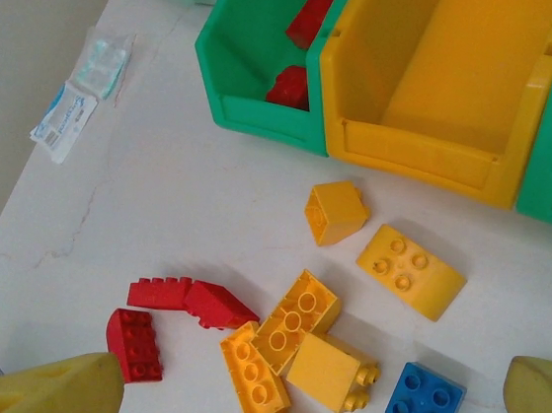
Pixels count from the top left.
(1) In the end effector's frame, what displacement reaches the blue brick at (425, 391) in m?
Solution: Right 0.060 meters; down 0.094 meters; forward 0.077 meters
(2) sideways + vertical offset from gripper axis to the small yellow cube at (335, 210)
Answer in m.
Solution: Right 0.015 meters; down 0.027 meters
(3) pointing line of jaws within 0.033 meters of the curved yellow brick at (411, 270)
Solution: Nope
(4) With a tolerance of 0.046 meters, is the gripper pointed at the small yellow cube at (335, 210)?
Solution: Yep
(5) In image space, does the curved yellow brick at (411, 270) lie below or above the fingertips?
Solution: Above
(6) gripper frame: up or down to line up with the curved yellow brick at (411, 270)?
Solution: Down
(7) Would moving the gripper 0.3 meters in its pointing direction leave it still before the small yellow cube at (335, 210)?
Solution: Nope
